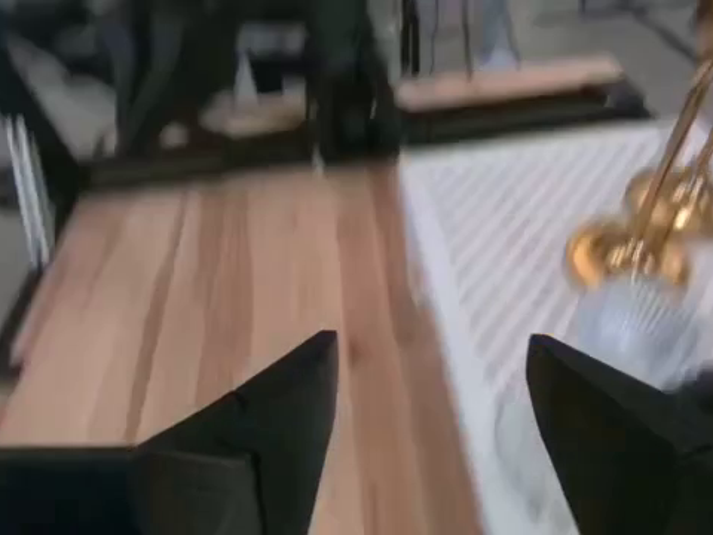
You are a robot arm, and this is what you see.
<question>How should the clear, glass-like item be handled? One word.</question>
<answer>Gently</answer>
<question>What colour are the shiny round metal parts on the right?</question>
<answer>They are gold.</answer>
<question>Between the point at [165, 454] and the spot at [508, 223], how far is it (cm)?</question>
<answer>28.4cm</answer>
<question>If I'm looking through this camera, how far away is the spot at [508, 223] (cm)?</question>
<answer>29.8cm</answer>
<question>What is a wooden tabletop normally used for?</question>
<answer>Working or placing things on</answer>
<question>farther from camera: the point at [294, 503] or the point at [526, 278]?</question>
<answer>the point at [526, 278]</answer>
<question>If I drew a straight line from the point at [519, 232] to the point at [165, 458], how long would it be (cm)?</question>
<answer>28.0cm</answer>
